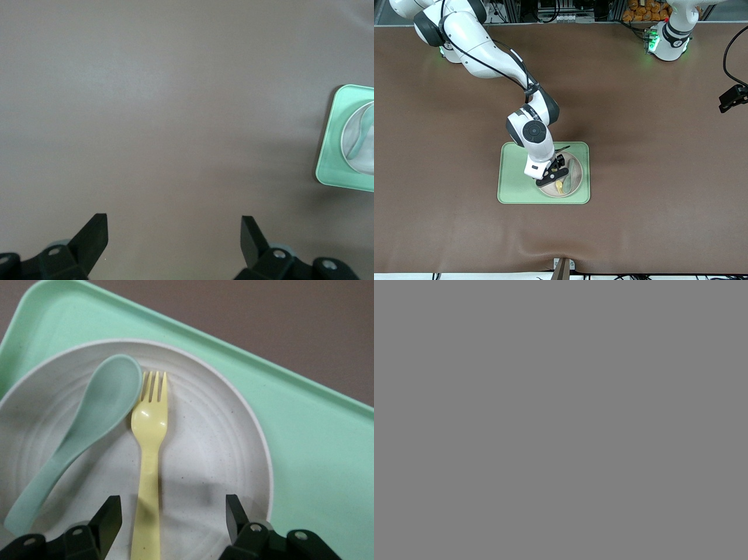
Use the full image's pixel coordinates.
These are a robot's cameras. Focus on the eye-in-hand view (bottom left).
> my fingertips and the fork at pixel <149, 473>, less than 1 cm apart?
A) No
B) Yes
A
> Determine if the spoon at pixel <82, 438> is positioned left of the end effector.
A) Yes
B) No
A
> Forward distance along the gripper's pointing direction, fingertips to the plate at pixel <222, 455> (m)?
0.011 m
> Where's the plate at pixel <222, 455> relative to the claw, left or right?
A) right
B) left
A
